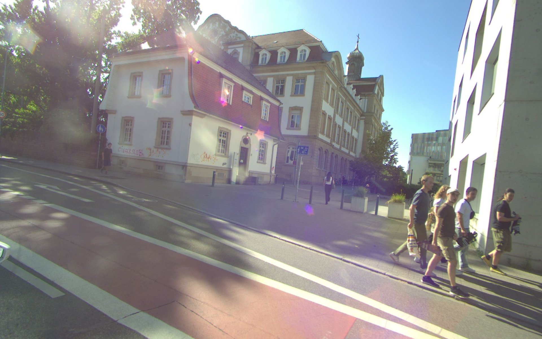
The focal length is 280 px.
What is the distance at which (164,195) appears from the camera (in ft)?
40.1

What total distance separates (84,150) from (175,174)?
8.80 metres

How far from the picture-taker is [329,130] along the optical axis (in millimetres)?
40734

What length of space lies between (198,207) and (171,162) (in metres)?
8.53

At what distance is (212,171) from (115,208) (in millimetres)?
10884

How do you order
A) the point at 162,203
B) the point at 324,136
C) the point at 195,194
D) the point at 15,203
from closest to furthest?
the point at 15,203, the point at 162,203, the point at 195,194, the point at 324,136

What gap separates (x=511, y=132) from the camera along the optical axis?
676 cm

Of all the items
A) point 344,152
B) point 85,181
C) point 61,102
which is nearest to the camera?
point 85,181

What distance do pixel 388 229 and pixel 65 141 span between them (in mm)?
24271

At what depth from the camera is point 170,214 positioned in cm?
828

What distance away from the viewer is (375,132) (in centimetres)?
6403

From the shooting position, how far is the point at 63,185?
38.0 ft

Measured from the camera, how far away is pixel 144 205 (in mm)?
9335

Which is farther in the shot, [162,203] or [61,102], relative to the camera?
[61,102]

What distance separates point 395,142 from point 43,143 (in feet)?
102

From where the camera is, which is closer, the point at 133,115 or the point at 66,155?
the point at 133,115

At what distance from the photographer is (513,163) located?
22.1ft

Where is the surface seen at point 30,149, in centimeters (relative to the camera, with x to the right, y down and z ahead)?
(-2170, -239, 2501)

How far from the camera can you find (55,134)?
22.8m

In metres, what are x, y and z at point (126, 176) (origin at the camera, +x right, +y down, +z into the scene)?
(-9.76, -0.06, 18.61)

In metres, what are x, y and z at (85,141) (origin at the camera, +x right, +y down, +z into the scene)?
(-13.69, -2.53, 20.48)

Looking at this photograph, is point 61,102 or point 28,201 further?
point 61,102

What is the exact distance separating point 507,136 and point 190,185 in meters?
14.6
